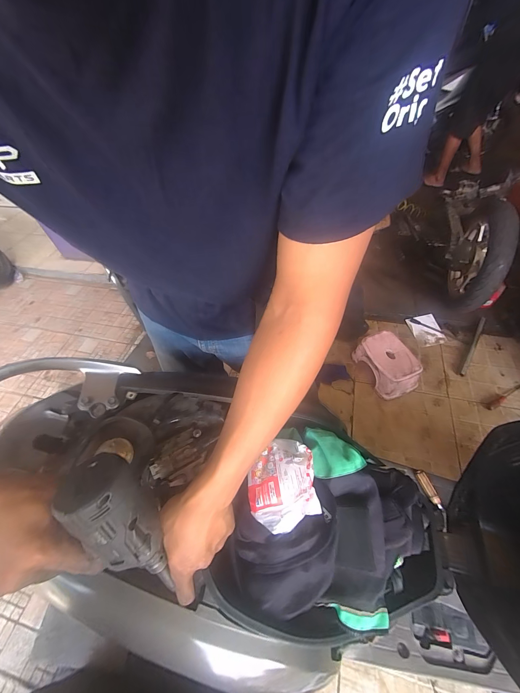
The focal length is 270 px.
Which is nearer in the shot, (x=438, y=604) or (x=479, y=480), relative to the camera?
(x=479, y=480)

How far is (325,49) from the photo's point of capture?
0.431 ft

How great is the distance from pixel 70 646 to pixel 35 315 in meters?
1.65

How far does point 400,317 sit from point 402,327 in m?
0.06

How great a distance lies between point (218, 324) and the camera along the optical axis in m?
0.51

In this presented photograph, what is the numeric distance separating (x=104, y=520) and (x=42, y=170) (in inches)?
10.93

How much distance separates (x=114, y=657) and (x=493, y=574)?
40.96 inches

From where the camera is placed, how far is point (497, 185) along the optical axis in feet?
6.21

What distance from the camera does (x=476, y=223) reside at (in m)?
1.31

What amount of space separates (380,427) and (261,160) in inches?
47.95

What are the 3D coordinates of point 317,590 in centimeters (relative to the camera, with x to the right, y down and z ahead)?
(7.5, 31.6, 35.4)

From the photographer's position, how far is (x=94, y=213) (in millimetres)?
227

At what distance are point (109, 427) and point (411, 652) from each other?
2.484 ft

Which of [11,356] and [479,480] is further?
[11,356]

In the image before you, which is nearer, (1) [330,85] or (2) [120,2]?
(2) [120,2]

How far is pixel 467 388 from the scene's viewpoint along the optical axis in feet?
4.04

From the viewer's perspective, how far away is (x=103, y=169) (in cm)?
18.6

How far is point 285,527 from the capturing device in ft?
1.25

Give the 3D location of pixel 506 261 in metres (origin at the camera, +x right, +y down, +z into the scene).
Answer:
(0.971, -0.336, 1.076)

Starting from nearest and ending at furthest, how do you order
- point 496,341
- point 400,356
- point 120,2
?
point 120,2
point 400,356
point 496,341

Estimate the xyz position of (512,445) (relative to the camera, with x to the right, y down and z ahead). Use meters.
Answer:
(0.352, 0.138, 0.381)

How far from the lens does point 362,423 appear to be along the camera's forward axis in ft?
3.92

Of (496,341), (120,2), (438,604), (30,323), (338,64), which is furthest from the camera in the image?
(30,323)
